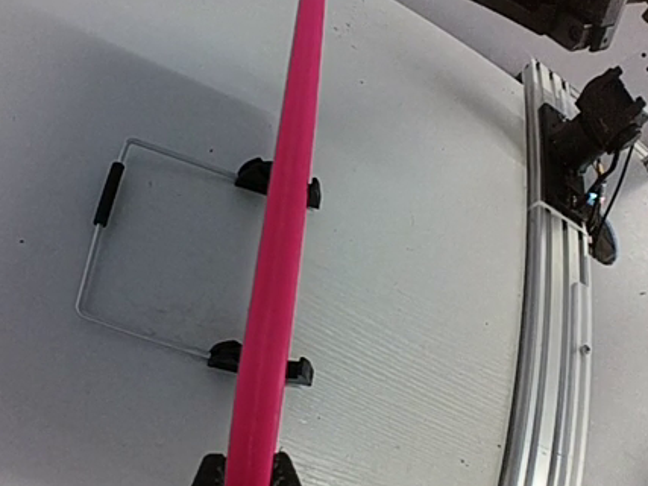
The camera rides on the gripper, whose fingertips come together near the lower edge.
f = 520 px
The camera sees the pink bar at a depth of sixty-eight millimetres.
For the TCP to aim directly at the pink bar, the required in-plane correction is zero millimetres right and thirty-one millimetres up.
